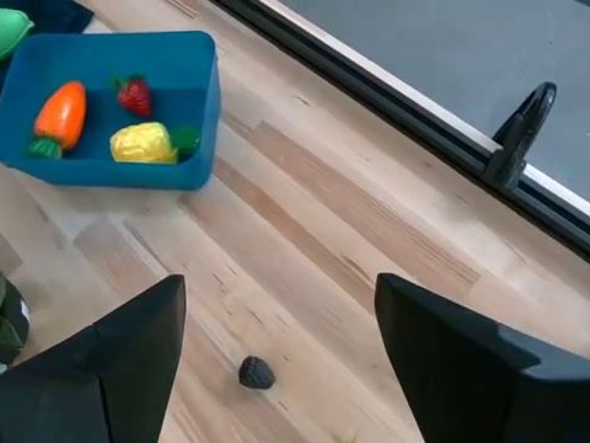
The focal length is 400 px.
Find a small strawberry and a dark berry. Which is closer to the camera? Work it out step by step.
Small strawberry: pixel (134, 97), depth ≈ 37.1 cm
Dark berry: pixel (257, 377), depth ≈ 29.0 cm
Comparison: 29.0 < 37.1
Closer to the camera: dark berry
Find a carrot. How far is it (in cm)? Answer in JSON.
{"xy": [60, 117], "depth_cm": 36.6}
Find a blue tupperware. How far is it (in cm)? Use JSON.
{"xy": [58, 59], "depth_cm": 37.9}
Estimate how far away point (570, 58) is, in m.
1.30
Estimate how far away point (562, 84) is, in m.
1.27
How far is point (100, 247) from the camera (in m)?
0.36
